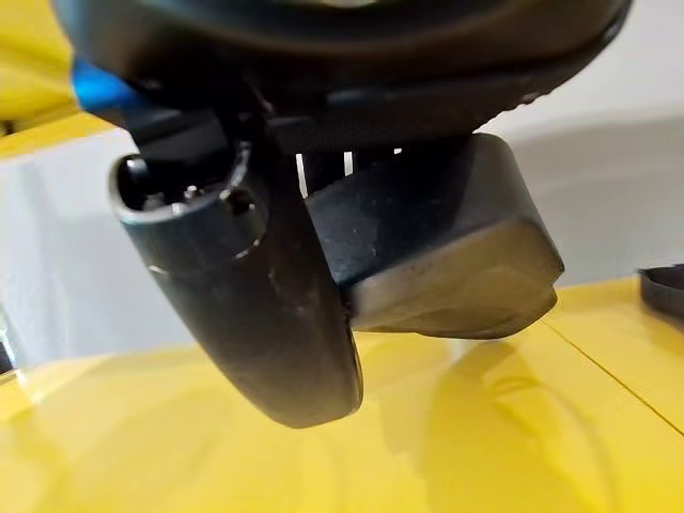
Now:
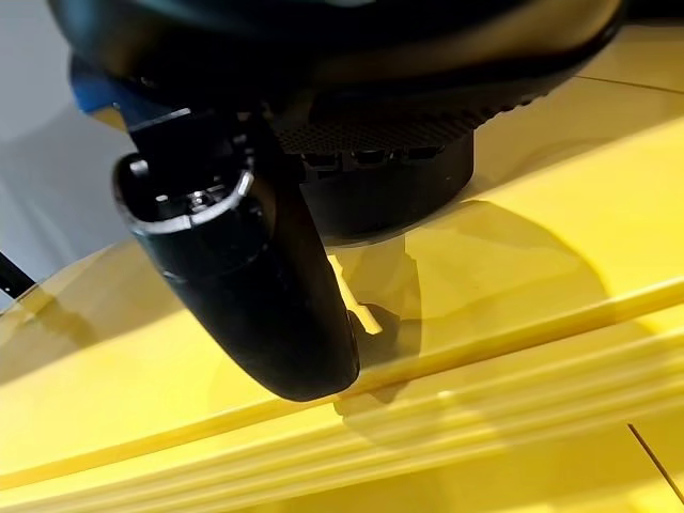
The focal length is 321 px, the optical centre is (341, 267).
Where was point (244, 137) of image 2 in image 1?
on the gripper
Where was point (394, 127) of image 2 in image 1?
on the gripper
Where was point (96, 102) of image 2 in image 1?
on the gripper
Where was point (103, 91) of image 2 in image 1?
on the gripper
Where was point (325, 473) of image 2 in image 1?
out of view
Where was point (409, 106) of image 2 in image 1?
on the gripper
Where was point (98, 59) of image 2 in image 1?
on the gripper
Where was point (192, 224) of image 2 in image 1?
moved
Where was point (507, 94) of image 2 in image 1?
on the gripper
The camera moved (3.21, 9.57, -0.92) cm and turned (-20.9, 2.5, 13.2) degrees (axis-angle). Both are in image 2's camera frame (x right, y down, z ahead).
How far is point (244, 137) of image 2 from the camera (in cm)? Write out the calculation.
In image 1: it moves with the camera, so can't triangulate
Depth by eye ~ 5.6 cm
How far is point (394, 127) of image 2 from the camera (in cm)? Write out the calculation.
In image 1: it moves with the camera, so can't triangulate
Depth by eye ~ 6.3 cm
